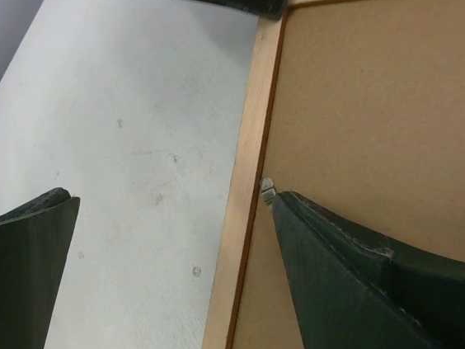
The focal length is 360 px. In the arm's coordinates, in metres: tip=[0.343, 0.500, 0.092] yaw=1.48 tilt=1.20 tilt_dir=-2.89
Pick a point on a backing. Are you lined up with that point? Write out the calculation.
Backing: pixel (410, 104)
Spot straight below the gripper: (245, 203)
Gap right in the picture ≈ 0.081 m
Gap up in the picture ≈ 0.040 m
Picture right, in the arm's axes = (cos(yaw), sin(yaw)) = (cos(1.48), sin(1.48)) = (0.091, 0.996)
Picture up, in the arm's axes = (-sin(yaw), cos(yaw)) = (-0.996, 0.091)
Move = gap right · picture right + gap up · picture up = 0.081 · (0.091, 0.996) + 0.040 · (-0.996, 0.091) = (-0.032, 0.084) m
Goal = tip + move = (0.343, 0.500) + (-0.032, 0.084) = (0.311, 0.584) m
Distance to move = √((-0.032)² + 0.084²) = 0.090 m
Lined up (within 0.02 m)? 0.090 ≥ 0.02, so no
